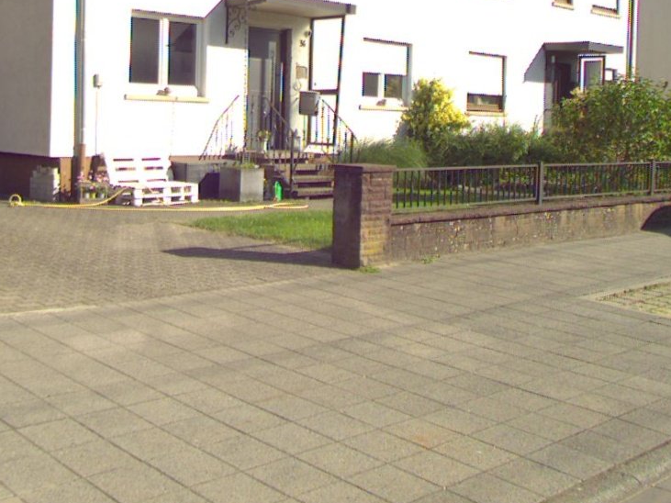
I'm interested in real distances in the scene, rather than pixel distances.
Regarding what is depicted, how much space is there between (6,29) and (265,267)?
7431 millimetres

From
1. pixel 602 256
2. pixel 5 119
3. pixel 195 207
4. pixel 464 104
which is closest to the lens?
pixel 602 256

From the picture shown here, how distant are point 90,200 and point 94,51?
2201mm

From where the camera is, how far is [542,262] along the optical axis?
9.53m

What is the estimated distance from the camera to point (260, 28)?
51.2 feet

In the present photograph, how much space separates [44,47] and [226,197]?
3514 millimetres

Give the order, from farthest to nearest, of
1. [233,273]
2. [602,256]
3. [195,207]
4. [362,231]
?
[195,207]
[602,256]
[362,231]
[233,273]

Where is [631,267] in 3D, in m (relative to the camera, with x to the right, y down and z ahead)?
(2.85, 0.12, 9.50)

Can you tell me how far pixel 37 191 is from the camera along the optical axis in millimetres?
13157

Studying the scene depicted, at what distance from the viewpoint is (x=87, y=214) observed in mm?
11212

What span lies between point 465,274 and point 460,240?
1.36 m

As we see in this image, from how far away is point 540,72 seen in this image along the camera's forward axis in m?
22.4

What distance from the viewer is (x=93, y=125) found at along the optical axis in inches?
517

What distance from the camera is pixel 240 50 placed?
15.1 m

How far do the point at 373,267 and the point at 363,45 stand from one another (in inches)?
380

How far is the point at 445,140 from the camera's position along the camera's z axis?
18223 mm

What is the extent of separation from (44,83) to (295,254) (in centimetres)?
579

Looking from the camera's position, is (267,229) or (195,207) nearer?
(267,229)

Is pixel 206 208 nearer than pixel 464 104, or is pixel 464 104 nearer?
pixel 206 208

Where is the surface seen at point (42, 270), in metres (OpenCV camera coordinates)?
(-2.46, 0.17, 7.49)

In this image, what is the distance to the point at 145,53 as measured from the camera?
55.6ft

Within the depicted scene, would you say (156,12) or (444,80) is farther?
(444,80)

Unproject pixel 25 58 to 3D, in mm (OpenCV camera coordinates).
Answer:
(-4640, -2752, 13001)
